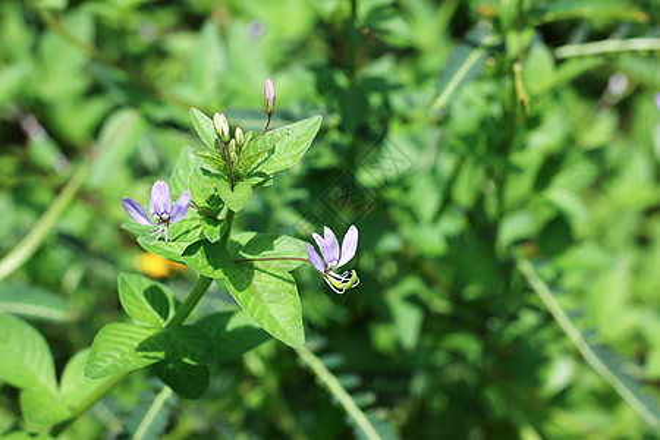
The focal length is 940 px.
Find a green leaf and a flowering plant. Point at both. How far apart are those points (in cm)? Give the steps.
Green leaf: at (269, 301), depth ≈ 21.1 cm
Flowering plant: at (217, 258), depth ≈ 21.1 cm
Difference in the image plane ≈ 1.5 cm
Depth difference = 21.1 - 21.1 = 0.0 cm
Straight-line distance = √(difference in the image plane² + depth difference²) = √(1.5² + 0.0²) = 1.5 cm
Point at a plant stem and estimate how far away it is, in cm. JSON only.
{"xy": [272, 258], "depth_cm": 21.7}
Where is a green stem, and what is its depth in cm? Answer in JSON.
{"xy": [200, 282], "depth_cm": 22.2}
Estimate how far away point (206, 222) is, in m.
0.212
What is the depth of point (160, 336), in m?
0.228
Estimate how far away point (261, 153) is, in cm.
20.8
